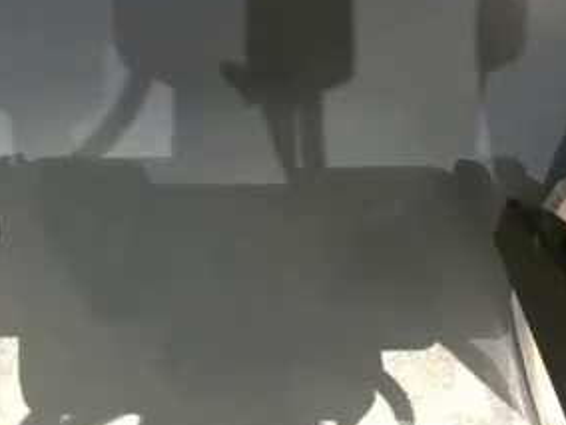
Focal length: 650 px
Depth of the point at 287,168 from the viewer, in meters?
About 0.15 meters.
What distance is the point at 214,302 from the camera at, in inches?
6 inches or so.
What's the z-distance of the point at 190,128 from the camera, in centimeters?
14 centimeters.
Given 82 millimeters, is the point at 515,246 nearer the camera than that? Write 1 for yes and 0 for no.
0
